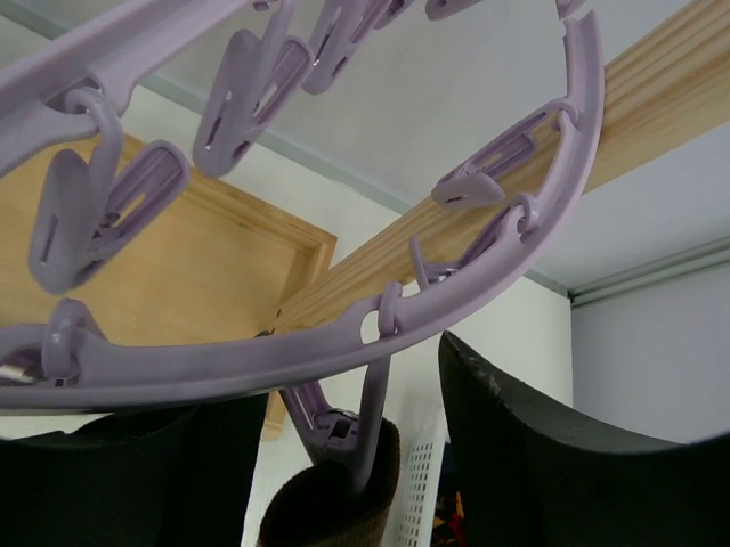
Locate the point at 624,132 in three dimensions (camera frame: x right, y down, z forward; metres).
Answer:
(0.093, -0.052, 0.158)

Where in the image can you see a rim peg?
(363, 433)

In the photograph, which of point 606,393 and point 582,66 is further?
point 606,393

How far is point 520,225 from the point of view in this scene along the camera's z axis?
0.134 m

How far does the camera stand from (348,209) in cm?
62.0

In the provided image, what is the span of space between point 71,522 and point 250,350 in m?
0.045

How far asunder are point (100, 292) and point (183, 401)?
41.4 cm

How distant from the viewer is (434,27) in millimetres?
435

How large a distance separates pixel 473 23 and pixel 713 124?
13.39 inches

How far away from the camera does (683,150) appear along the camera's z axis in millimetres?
513

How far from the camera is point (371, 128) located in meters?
0.566

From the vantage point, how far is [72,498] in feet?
0.163

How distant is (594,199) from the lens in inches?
24.05

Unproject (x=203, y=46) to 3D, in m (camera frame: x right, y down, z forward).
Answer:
(-0.181, -0.259, 0.496)

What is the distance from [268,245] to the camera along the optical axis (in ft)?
1.758

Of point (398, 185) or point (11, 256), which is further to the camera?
point (398, 185)

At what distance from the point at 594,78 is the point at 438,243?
0.108 meters

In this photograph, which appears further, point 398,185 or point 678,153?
point 398,185
